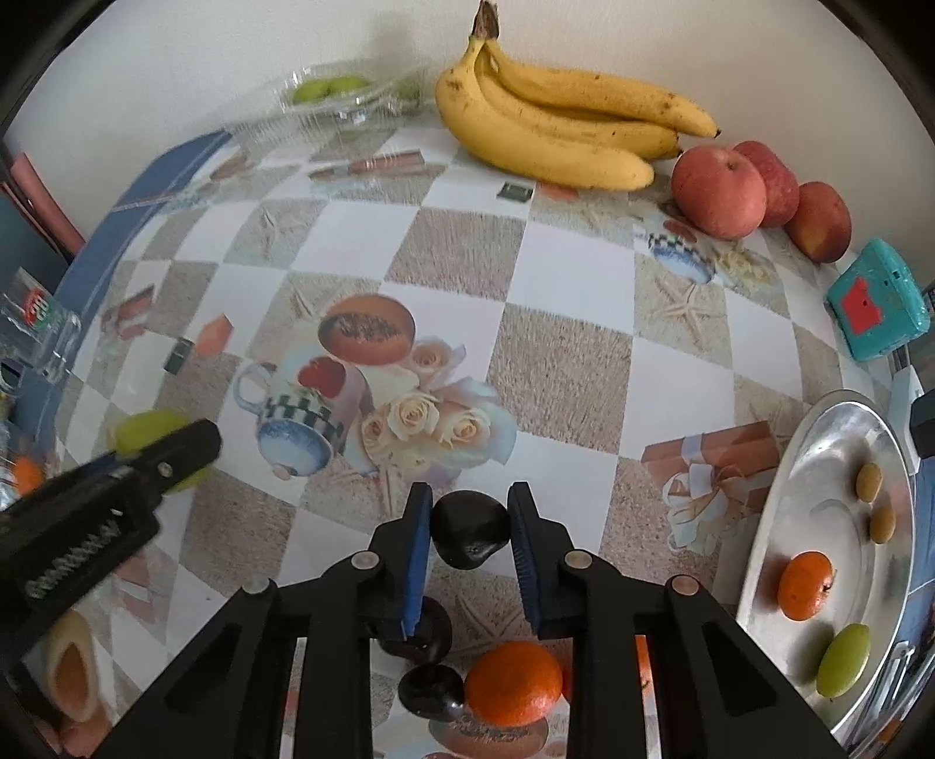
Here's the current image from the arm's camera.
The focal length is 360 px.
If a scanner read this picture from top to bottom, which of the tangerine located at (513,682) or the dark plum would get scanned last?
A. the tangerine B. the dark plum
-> A
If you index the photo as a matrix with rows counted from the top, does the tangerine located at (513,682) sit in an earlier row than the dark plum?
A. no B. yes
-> A
